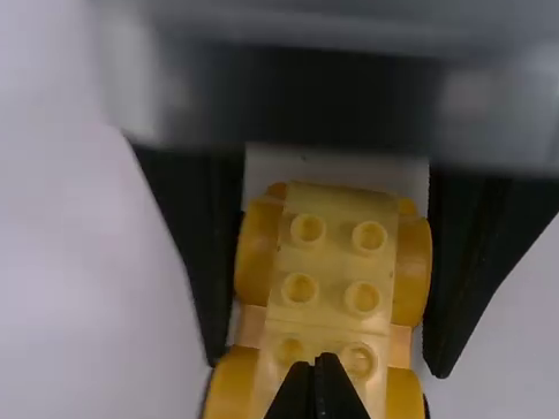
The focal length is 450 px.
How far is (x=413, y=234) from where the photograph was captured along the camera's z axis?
126 millimetres

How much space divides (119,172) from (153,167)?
0.275 ft

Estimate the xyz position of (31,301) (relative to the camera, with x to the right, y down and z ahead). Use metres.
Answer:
(-0.083, 0.031, 0.156)

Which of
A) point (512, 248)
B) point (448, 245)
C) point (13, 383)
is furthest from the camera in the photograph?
point (13, 383)

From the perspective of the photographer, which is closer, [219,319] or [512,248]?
[512,248]

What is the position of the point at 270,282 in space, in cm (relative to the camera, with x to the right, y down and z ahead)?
(-0.2, 2.0, 12.5)

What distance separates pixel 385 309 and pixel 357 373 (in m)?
0.017

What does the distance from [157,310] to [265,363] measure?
0.059 m

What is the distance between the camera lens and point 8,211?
16.9 centimetres

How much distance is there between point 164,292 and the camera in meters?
0.155

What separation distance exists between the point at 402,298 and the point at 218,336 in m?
0.052

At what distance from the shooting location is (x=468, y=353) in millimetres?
143

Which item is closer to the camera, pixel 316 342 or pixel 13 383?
pixel 316 342

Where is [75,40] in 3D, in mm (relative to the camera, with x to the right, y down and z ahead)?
(-86, -72, 198)

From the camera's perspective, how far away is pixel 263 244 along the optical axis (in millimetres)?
126

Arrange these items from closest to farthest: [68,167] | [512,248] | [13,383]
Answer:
1. [512,248]
2. [13,383]
3. [68,167]

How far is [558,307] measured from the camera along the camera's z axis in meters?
0.147

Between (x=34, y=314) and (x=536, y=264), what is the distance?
174 millimetres

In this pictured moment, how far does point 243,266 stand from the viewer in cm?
12.6

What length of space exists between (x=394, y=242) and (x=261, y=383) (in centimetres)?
4.9

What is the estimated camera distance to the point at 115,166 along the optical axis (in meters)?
0.174

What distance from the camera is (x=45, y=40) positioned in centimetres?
19.9

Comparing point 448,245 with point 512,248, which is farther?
point 448,245
